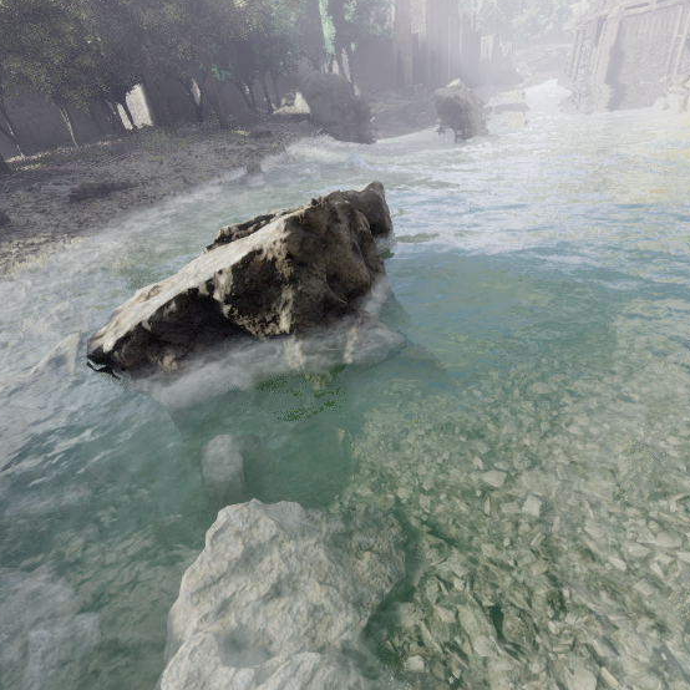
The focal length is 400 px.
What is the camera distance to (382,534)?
3.62 metres

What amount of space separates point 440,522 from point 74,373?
566cm

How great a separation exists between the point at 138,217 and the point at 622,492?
12341 mm

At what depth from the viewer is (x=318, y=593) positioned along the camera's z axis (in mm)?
3065

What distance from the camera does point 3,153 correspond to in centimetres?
2706

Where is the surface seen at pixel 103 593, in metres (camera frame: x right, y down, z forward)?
(-2.21, 2.29, 3.64)

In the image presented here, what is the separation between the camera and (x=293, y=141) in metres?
23.4

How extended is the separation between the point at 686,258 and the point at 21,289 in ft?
44.2

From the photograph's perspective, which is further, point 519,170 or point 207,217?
point 519,170

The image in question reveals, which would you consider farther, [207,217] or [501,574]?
[207,217]

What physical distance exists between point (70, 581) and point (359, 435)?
318cm

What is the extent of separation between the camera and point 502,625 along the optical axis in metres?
3.00

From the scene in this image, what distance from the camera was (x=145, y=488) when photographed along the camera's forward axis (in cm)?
478

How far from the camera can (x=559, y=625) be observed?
2.91 metres

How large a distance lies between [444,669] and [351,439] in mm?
2577

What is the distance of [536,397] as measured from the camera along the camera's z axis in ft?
16.3

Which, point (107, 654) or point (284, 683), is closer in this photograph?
point (284, 683)

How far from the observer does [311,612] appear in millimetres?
2984

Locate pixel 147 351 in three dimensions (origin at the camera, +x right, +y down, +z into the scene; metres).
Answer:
(-2.15, 0.09, 4.44)

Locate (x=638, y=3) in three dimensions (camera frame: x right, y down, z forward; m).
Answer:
(26.85, -31.11, 36.90)

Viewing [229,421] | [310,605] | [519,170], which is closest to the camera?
[310,605]

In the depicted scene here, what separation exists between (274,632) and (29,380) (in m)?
5.09

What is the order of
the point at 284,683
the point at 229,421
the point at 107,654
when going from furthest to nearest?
the point at 229,421 → the point at 107,654 → the point at 284,683
